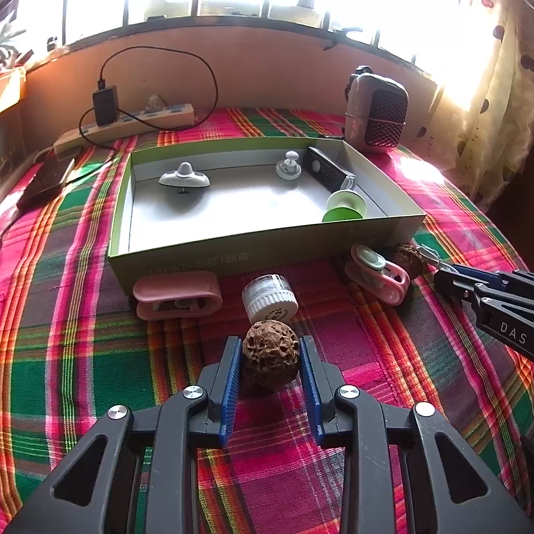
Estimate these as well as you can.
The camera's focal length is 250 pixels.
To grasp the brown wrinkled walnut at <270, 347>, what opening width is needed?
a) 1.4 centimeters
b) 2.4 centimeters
b) 2.4 centimeters

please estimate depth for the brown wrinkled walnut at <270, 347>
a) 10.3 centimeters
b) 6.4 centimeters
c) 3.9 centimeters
a) 10.3 centimeters

